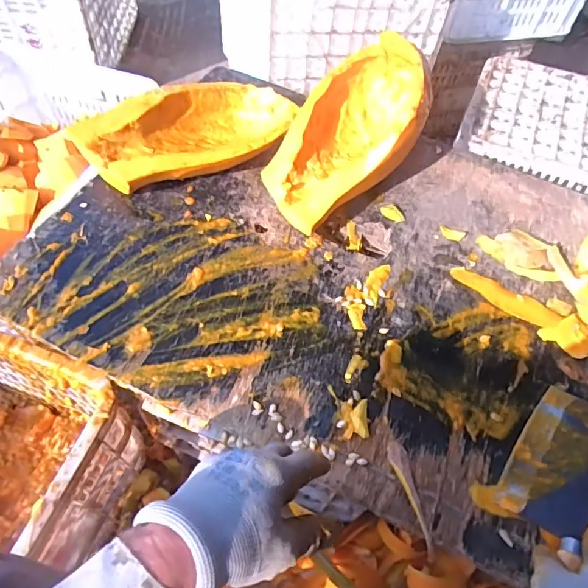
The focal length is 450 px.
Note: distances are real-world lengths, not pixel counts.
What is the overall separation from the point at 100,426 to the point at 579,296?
64.1 centimetres

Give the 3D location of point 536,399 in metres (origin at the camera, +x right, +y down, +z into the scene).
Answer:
(0.291, 0.126, 0.545)

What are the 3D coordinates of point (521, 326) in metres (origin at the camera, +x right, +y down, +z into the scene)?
(0.302, 0.043, 0.603)

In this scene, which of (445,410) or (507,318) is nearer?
(445,410)

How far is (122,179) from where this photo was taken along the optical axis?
65.4cm

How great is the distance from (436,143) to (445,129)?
21.91 inches

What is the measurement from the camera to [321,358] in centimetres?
55.8

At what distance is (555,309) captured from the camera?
0.62 m

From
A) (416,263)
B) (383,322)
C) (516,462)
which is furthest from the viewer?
(416,263)

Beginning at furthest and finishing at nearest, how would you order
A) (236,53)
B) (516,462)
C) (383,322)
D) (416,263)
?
(236,53) > (416,263) > (383,322) > (516,462)

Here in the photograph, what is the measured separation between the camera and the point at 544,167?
0.83 metres

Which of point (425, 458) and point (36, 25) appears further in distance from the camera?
point (36, 25)

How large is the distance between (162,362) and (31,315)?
0.17 meters

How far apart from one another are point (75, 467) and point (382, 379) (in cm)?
35.3

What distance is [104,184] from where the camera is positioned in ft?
2.28

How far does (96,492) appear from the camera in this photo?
0.57 metres

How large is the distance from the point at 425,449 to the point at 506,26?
41.34 inches

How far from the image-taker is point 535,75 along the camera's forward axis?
99.8 cm

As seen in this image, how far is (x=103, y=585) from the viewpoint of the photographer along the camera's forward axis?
242mm

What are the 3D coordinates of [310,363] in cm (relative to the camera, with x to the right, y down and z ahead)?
(2.0, 8.5, 55.3)

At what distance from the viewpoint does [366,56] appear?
2.422ft

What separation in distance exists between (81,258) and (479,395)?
539 mm
